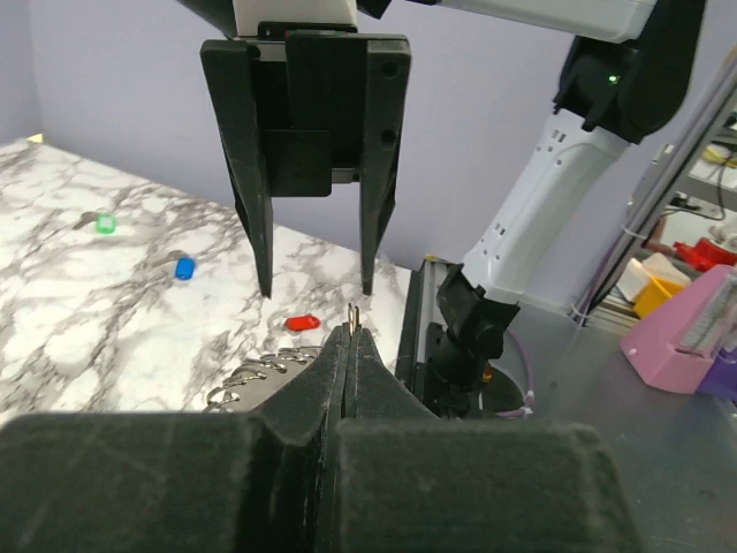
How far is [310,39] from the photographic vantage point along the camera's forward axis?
8.37 inches

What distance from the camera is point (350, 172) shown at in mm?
276

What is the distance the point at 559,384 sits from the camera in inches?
25.36

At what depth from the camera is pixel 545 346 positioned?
0.715 metres

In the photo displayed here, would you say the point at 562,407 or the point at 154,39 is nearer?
the point at 562,407

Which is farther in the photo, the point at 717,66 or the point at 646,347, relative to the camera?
the point at 646,347

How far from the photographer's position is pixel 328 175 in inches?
10.79

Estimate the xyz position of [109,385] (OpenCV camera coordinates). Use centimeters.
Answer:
(-25.1, 9.9, 42.9)

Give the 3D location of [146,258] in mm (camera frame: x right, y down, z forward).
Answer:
(-303, -31, 604)

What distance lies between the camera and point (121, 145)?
81.3cm

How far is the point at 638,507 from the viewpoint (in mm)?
498

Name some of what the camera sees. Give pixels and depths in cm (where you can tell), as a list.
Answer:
- coil (256, 375)
- small green key (106, 224): 63.8 cm

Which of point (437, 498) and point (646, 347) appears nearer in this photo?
point (437, 498)

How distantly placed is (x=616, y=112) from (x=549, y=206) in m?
0.097

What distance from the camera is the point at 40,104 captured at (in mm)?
797

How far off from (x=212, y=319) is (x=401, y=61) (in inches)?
16.54

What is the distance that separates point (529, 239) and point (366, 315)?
0.274 m

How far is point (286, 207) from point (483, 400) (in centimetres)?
48.1
